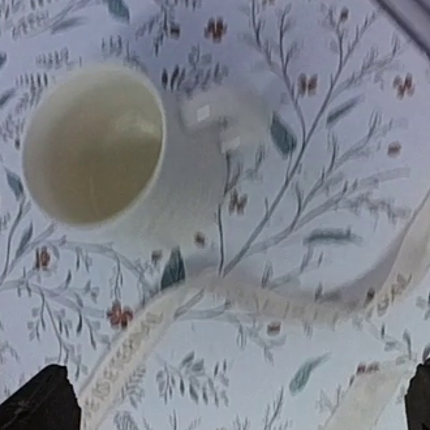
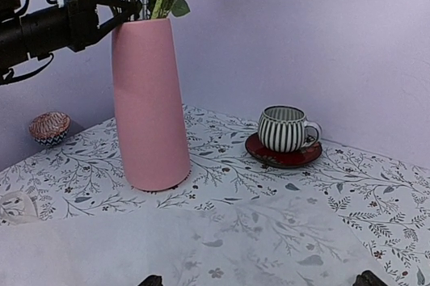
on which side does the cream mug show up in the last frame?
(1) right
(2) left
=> 1
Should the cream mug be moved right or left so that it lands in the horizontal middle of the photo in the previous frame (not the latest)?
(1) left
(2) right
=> 2
